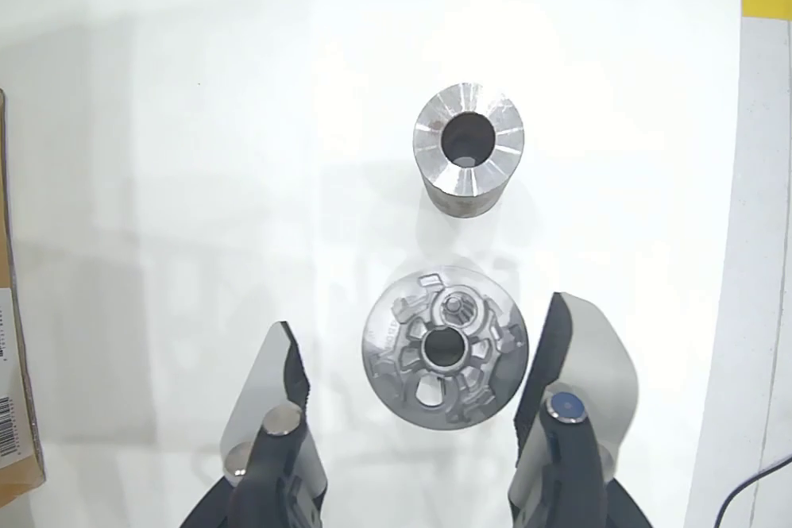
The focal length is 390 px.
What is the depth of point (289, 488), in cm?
7.8
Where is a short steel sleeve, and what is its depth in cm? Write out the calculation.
Location: (470, 148)
Opposite edges: (415, 124), (513, 173)
Size in pixels = sqrt((513 - 415)^2 + (173 - 124)^2) = 110 px
Actual size: about 3.7 cm
Distance from the camera = focal length * actual size / size in pixels = 390 * 3.7 / 110 = 13.1 cm
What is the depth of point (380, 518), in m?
0.202
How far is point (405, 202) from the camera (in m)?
0.182
